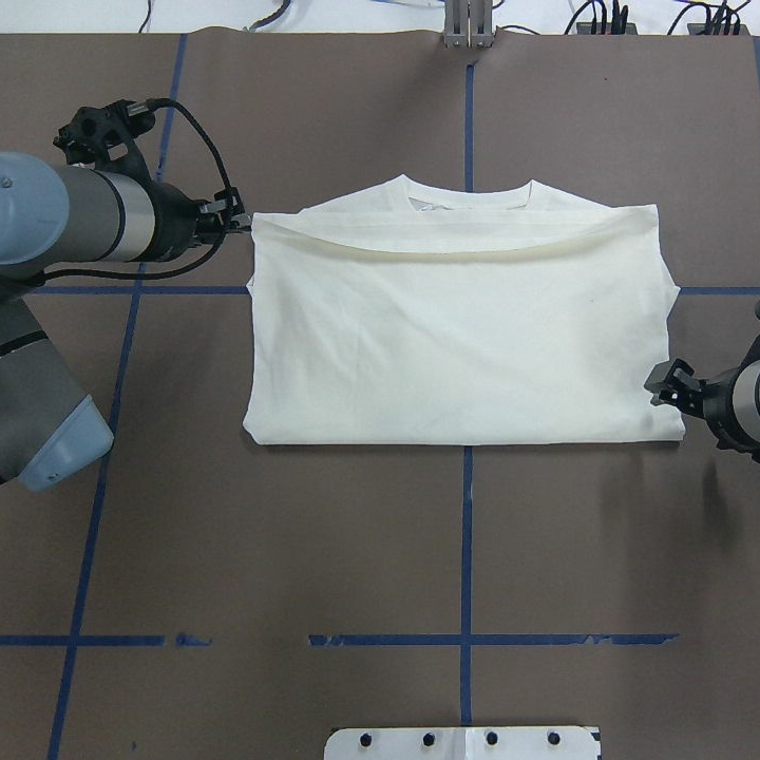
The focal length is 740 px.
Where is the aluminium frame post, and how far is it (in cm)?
(468, 23), 99.1 cm
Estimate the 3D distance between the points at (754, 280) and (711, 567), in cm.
35.5
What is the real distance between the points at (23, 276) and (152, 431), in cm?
30.4
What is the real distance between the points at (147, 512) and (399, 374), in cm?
31.0
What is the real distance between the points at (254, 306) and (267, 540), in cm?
27.8
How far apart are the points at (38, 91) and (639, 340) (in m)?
0.863
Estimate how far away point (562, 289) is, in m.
0.893
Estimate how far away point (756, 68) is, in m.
1.025
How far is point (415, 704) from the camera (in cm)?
73.7
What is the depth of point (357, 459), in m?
0.824
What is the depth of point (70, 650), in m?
0.745
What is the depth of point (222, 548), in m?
0.789
